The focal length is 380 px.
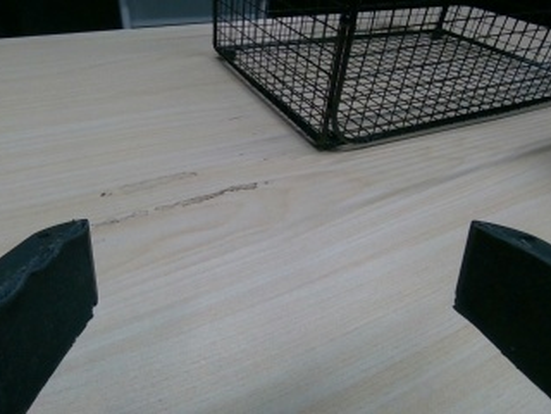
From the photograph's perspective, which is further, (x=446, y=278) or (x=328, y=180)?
(x=328, y=180)

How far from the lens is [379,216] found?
21.4 cm

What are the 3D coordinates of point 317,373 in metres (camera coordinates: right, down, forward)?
(0.015, 0.061, 0.139)

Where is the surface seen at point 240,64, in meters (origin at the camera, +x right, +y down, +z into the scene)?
(-0.036, -0.143, 0.375)

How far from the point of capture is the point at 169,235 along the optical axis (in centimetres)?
18.6

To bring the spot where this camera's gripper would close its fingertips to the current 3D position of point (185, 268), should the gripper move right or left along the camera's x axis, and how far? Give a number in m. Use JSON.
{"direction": "left", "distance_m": 0.042}

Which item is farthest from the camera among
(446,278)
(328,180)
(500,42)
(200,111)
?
(500,42)

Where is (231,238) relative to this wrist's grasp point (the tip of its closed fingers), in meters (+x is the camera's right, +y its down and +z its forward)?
(-0.022, 0.009, 0.075)

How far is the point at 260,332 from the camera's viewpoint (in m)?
0.150

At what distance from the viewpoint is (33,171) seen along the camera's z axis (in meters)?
0.216

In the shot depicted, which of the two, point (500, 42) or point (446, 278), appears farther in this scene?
point (500, 42)

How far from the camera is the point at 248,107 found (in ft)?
0.998

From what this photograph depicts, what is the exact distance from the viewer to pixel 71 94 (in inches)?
11.82

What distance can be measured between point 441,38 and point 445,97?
0.654 feet

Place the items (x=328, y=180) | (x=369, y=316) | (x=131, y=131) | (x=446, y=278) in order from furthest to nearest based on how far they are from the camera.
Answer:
(x=131, y=131) → (x=328, y=180) → (x=446, y=278) → (x=369, y=316)

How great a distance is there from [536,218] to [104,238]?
238 millimetres

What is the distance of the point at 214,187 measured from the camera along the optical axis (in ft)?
0.723

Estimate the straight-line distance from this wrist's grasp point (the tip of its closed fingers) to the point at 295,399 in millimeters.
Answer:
63

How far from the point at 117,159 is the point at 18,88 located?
0.156 metres

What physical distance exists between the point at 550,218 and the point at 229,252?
18.5 centimetres

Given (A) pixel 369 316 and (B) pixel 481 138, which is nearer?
(A) pixel 369 316

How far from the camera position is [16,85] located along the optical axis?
0.306m

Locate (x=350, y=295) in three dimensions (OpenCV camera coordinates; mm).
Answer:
(33, 39, 169)

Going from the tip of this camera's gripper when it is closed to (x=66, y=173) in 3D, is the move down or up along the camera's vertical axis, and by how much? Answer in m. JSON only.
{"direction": "up", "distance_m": 0.028}

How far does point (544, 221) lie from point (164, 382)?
219mm

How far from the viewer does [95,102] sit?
293 mm

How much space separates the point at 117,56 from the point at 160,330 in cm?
33.0
